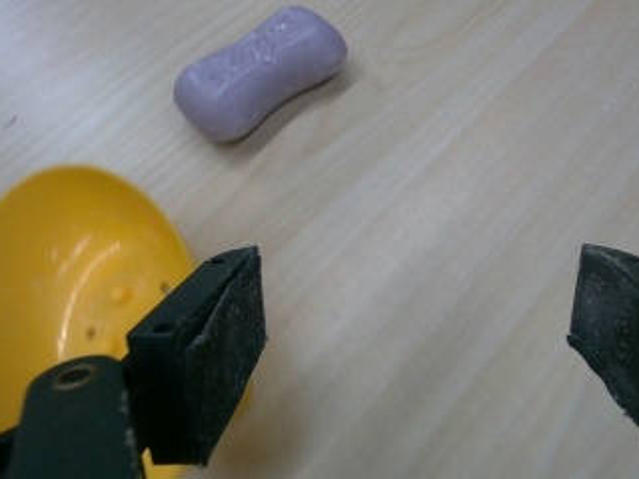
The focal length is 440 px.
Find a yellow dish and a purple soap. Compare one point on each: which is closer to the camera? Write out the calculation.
Yellow dish: pixel (52, 290), depth ≈ 16.6 cm
Purple soap: pixel (260, 70), depth ≈ 21.8 cm
Comparison: 16.6 < 21.8
Closer: yellow dish
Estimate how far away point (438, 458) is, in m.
0.163
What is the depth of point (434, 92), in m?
0.243
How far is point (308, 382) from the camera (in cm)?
17.8
